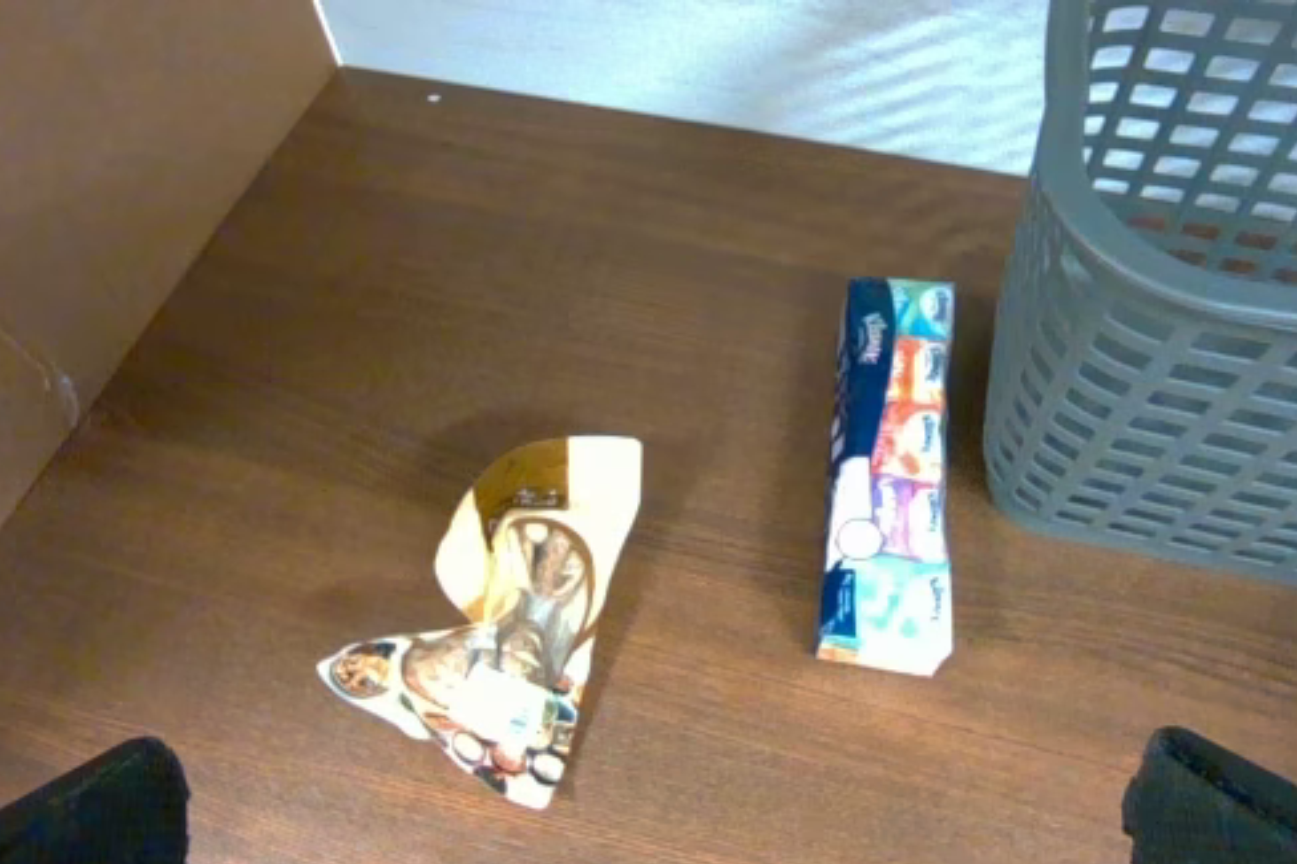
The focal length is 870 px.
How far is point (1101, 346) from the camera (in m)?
0.377
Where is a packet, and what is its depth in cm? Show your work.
Location: (474, 687)
Opposite edges: (429, 741), (613, 436)
Size in pixels = sqrt((613 - 429)**2 + (741 - 436)**2) = 356 px
Physical size ~ 20.1 cm
Depth = focal length * physical size / size in pixels = 870 * 20.1 / 356 = 49.1 cm
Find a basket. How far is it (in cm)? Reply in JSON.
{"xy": [1266, 397], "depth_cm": 37.2}
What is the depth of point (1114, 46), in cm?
51.9
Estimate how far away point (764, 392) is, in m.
0.623
